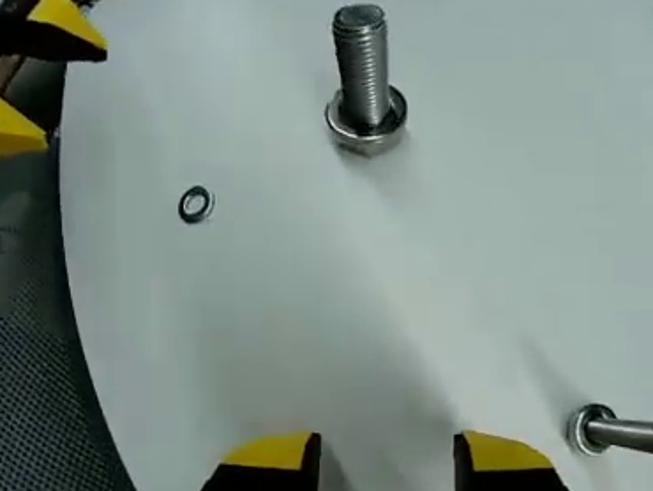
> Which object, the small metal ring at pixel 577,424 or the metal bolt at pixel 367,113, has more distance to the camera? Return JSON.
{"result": "metal bolt"}
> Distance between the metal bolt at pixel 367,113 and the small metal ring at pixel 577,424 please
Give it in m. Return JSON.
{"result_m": 0.154}
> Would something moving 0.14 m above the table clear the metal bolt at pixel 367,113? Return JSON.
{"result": true}
